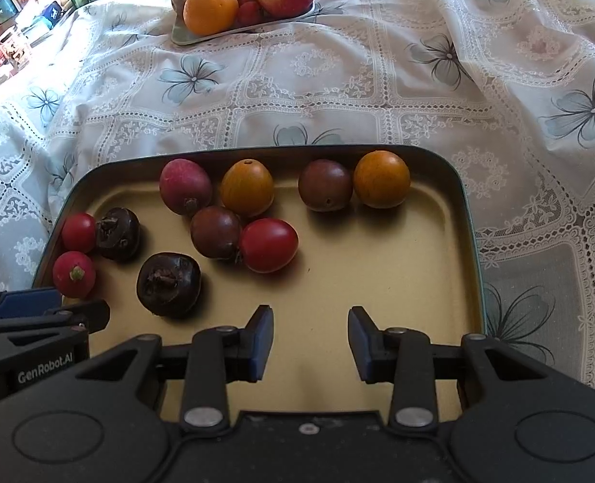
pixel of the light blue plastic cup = No light blue plastic cup in this image
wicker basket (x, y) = Not in this picture
